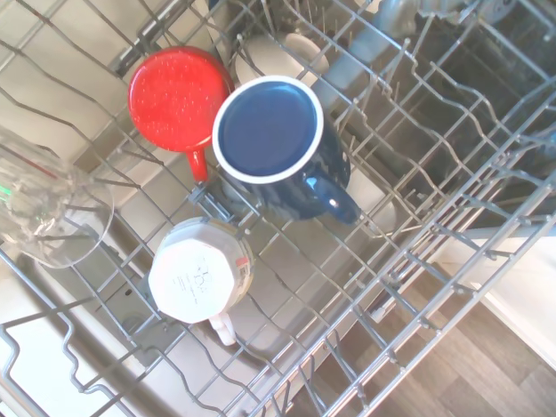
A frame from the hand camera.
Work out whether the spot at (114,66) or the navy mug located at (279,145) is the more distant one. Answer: spot at (114,66)
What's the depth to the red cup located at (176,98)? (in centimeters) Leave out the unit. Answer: 42
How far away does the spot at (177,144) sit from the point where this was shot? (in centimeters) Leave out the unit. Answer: 42
